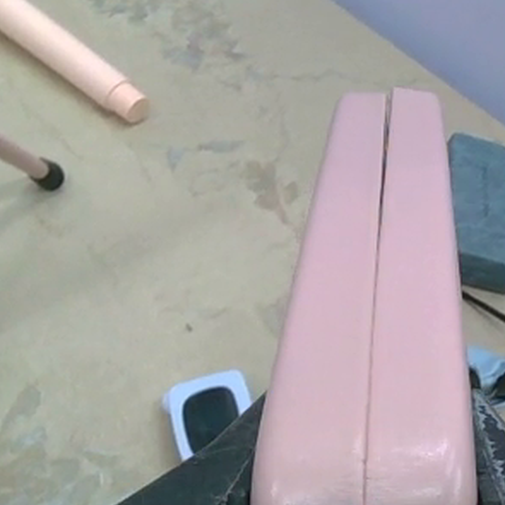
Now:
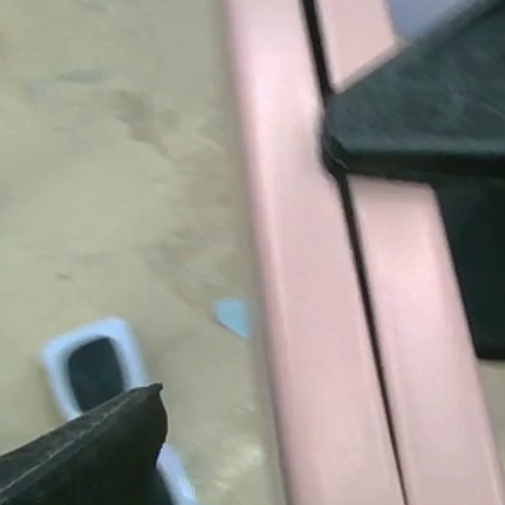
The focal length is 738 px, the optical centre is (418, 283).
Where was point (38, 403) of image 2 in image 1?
[156, 443]
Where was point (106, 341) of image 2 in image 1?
[223, 392]
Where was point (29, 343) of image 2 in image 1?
[154, 387]
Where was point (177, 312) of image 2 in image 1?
hidden
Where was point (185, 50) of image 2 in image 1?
[311, 129]
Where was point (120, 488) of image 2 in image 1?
on the gripper
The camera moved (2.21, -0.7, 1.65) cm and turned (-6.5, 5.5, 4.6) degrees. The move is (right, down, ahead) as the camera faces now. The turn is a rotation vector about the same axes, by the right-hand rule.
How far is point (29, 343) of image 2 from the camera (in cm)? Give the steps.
In image 1: (154, 387)
Lens distortion: small
With the camera's turn undone = (154, 387) rotated by (6.5, -5.5, -4.6) degrees = (81, 329)
Shift in x = 81 - 29 = 52 px
Pixels from centre = 81 - 418 = -337 px
Depth = (focal length * move right - pixels from centre * move ahead) / shift = (738 * 2.21 - (-337) * 1.65) / 52 = (1630.98 - (-556.05)) / 52 = 2187.03 / 52 = 42.1 cm
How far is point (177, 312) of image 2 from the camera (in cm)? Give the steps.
In image 1: hidden, so can't triangulate
Estimated depth: about 47.0 cm
